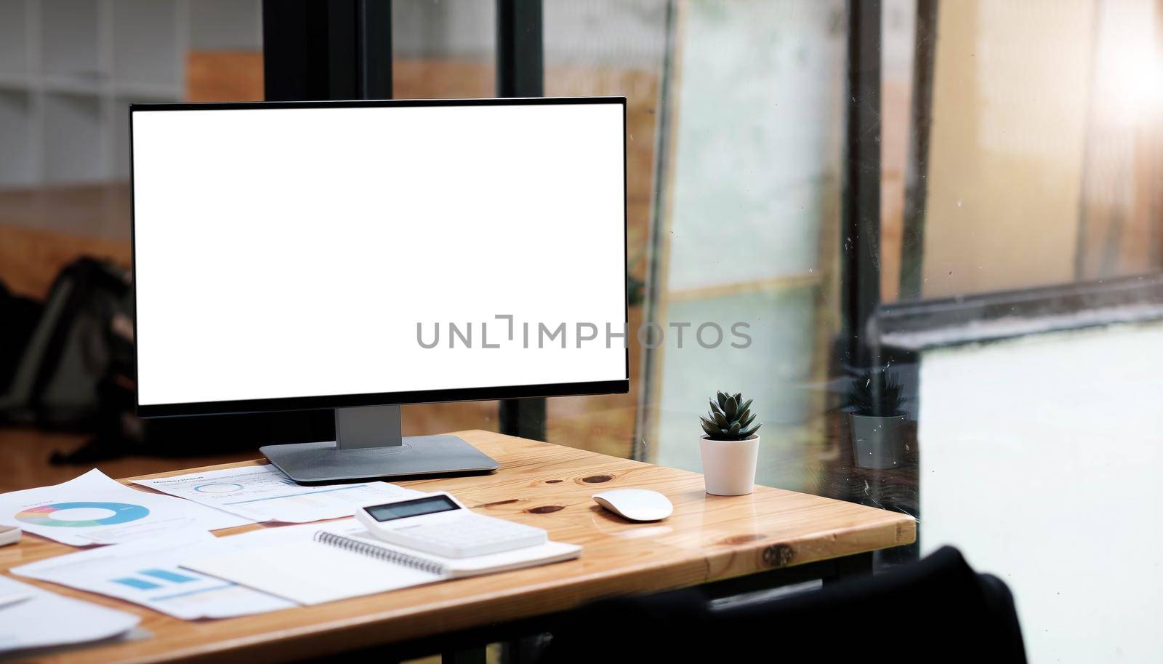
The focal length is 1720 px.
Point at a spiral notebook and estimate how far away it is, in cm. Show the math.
Position in the image: (349, 564)
Endpoints: (185, 564), (579, 553)
Apparent size = √((579 − 185)² + (564 − 553)²) = 394 px
Real size ≈ 33.7 cm
Distance from the camera = focal length × real size / apparent size = 1720 × 33.7 / 394 = 147.1 cm
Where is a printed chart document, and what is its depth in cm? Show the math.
Position in the image: (273, 494)
Endpoints: (134, 483), (422, 494)
Apparent size = √((422 − 134)² + (494 − 483)²) = 288 px
Real size ≈ 29.0 cm
Distance from the camera = focal length × real size / apparent size = 1720 × 29.0 / 288 = 173.2 cm
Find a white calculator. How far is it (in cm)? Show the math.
Position in the image: (445, 527)
Endpoints: (356, 516), (544, 541)
Apparent size = √((544 − 356)² + (541 − 516)²) = 190 px
Real size ≈ 16.8 cm
Distance from the camera = focal length × real size / apparent size = 1720 × 16.8 / 190 = 152.1 cm
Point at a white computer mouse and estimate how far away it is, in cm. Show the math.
Position in the image: (635, 504)
Endpoints: (593, 497), (674, 510)
Apparent size = √((674 − 593)² + (510 − 497)²) = 82 px
Real size ≈ 7.7 cm
Distance from the camera = focal length × real size / apparent size = 1720 × 7.7 / 82 = 161.5 cm
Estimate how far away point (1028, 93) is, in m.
1.772
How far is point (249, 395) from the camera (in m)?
1.788
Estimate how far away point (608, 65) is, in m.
2.281
